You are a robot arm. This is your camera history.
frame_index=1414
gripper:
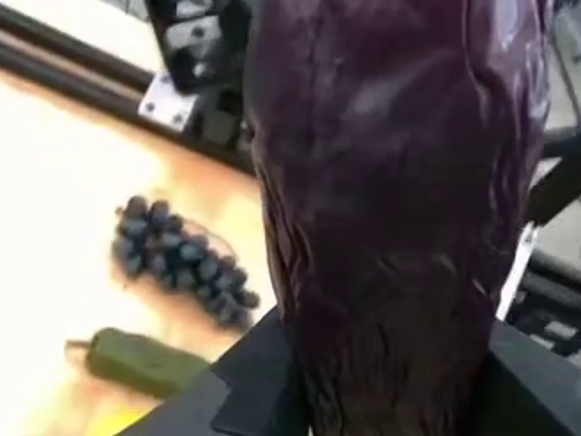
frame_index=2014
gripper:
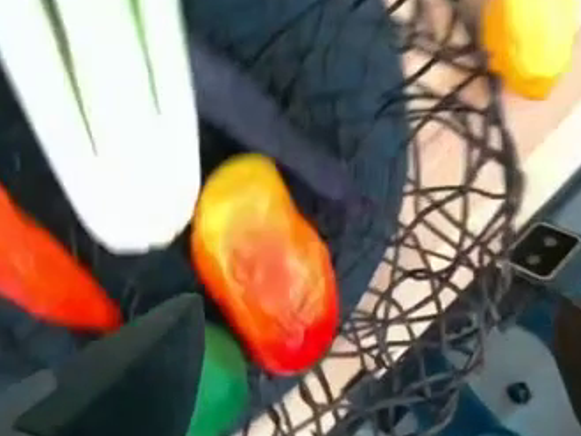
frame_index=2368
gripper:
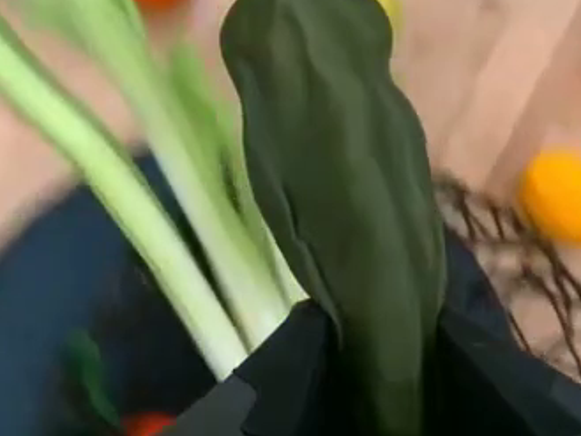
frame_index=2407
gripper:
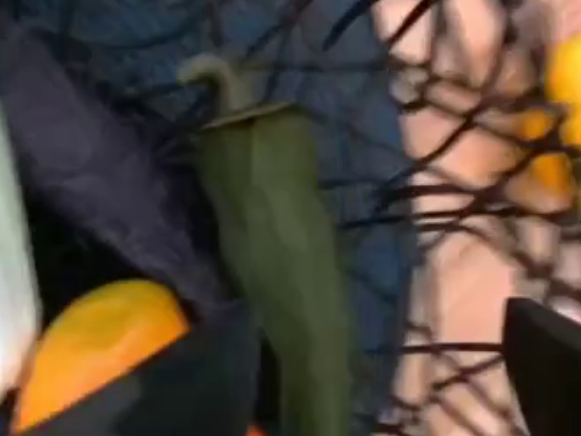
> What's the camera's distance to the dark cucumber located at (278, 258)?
6.5in
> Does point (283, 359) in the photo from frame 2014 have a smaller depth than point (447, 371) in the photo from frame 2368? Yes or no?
no
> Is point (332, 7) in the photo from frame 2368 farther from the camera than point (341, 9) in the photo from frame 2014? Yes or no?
no
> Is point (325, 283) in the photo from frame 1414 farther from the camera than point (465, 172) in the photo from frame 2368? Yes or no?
no
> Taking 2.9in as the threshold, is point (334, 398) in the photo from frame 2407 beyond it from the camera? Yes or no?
yes
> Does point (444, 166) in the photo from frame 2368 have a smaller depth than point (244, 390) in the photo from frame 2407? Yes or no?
no
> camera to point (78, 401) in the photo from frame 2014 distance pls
2.7in
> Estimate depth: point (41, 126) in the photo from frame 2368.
8.4in
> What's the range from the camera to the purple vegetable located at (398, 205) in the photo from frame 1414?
2.6in
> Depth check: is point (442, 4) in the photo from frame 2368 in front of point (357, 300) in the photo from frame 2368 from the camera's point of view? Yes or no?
no
